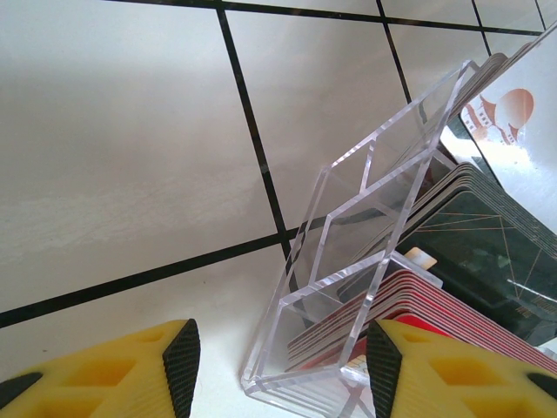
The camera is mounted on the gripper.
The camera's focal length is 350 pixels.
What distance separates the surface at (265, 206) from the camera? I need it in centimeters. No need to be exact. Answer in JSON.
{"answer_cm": 14}
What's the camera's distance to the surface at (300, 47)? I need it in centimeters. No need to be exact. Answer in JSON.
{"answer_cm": 16}
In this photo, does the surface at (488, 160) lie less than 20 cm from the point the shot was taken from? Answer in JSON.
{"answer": true}
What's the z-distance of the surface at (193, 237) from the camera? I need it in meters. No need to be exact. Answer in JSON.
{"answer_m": 0.12}
